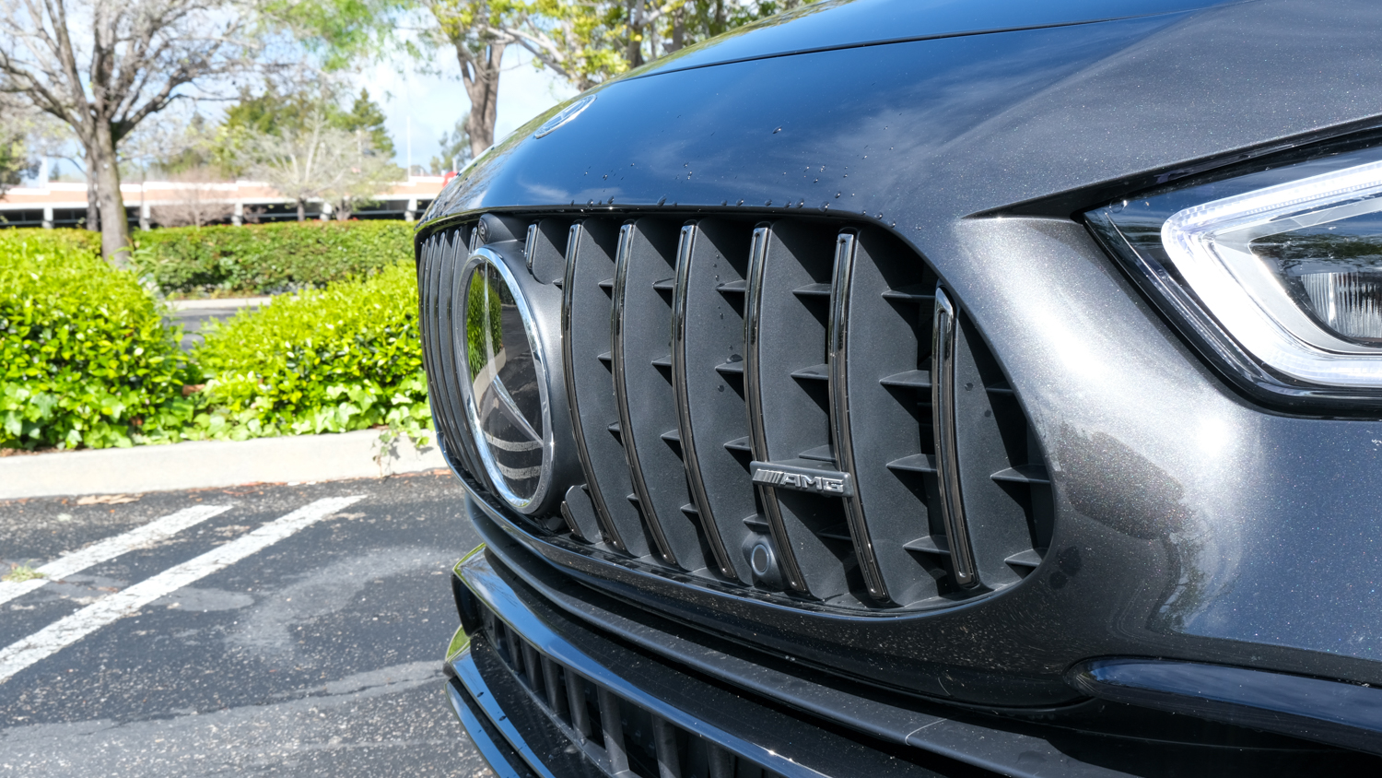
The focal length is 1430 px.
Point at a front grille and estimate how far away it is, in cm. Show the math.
Position in the image: (773, 406)
Edges: (419, 257), (1049, 523)
Size in pixels = √((1049 − 419)² + (523 − 257)²) = 684 px
Actual size ≈ 44.4 cm
Depth = focal length × actual size / size in pixels = 1430 × 44.4 / 684 = 92.8 cm
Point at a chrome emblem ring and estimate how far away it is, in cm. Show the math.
Position in the image: (502, 381)
Edges: (480, 248), (527, 510)
Size in pixels = √((527 − 480)² + (510 − 248)²) = 266 px
Actual size ≈ 18.8 cm
Depth = focal length × actual size / size in pixels = 1430 × 18.8 / 266 = 101.1 cm
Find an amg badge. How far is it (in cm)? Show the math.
Position in the image: (802, 478)
Edges: (749, 468), (853, 487)
Size in pixels = √((853 − 749)² + (487 − 468)²) = 106 px
Actual size ≈ 6.8 cm
Depth = focal length × actual size / size in pixels = 1430 × 6.8 / 106 = 91.7 cm
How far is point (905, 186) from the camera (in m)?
0.91
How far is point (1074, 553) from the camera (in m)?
0.88
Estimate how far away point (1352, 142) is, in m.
0.87
